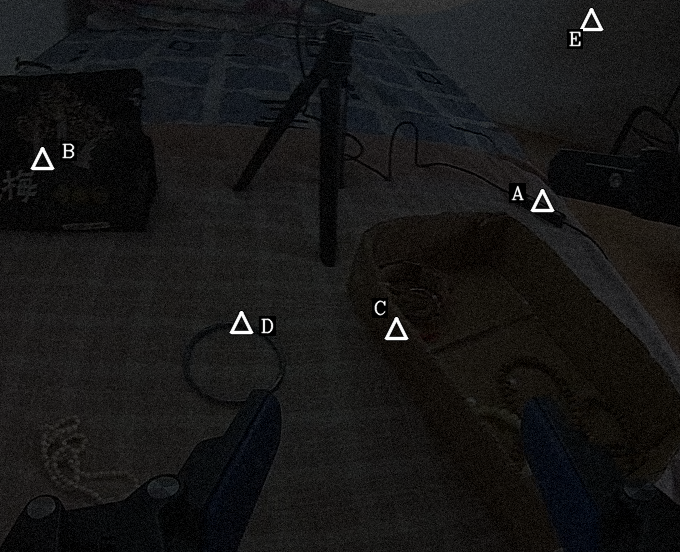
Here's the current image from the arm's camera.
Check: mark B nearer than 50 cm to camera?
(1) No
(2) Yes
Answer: 2
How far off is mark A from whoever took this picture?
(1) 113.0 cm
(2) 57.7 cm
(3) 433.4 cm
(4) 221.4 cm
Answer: 2
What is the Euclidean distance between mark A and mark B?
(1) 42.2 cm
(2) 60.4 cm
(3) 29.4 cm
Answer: 2
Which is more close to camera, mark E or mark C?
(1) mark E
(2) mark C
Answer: 2
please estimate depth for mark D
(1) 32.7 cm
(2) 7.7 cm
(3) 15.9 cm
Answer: 1
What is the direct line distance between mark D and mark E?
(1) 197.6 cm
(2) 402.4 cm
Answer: 1
